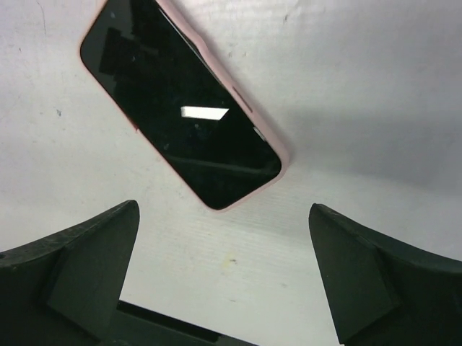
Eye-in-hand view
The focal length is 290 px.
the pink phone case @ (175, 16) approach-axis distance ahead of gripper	0.09 m
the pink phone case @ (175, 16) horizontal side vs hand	Left
